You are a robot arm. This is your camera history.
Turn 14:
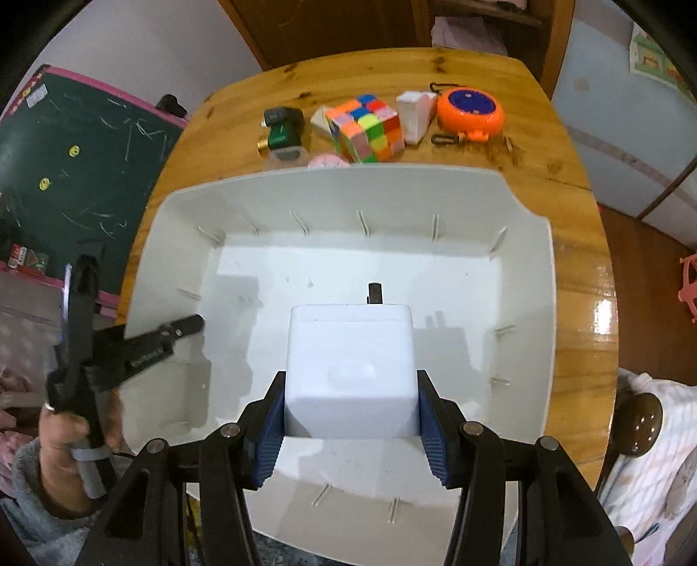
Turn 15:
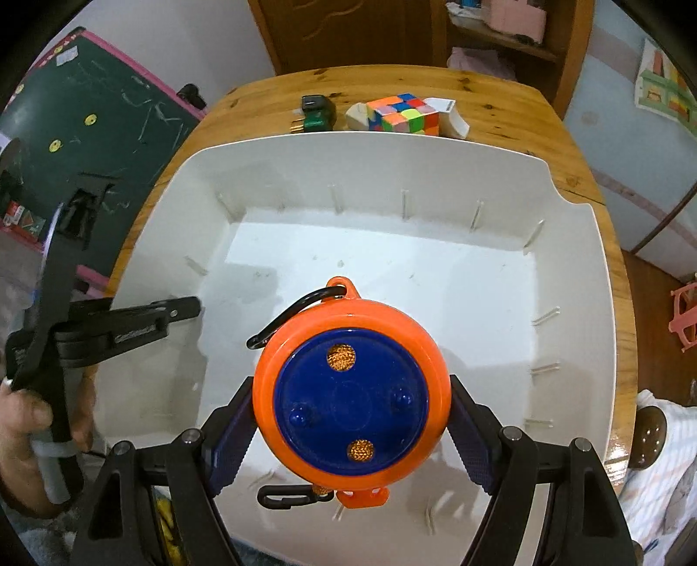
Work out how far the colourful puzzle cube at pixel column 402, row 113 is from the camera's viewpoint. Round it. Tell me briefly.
20 cm.
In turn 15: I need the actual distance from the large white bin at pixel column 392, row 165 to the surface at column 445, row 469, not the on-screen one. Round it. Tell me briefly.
Close to 21 cm.
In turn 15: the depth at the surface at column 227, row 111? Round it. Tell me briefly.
It's about 37 cm away.
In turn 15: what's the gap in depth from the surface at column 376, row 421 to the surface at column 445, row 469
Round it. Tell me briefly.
Depth difference is 6 cm.
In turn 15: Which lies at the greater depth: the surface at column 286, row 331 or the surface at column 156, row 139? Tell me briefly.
The surface at column 156, row 139 is more distant.
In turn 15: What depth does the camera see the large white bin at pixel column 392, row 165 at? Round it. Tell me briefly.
Close to 17 cm.
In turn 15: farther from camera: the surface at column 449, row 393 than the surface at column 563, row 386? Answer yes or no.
no
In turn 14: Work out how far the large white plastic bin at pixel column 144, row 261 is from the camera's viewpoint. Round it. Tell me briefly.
19 cm or so.
